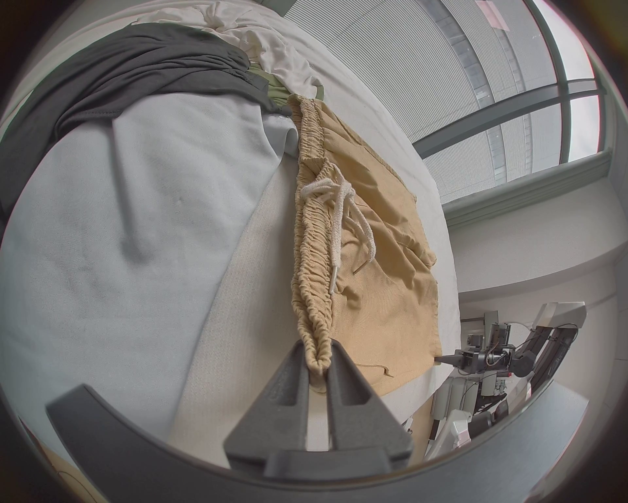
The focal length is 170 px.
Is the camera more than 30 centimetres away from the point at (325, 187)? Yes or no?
no
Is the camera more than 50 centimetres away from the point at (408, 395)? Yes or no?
no
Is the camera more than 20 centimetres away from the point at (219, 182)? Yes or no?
no
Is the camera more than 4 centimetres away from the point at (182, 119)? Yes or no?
yes
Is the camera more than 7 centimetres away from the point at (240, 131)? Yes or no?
yes
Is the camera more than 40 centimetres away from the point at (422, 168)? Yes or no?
yes
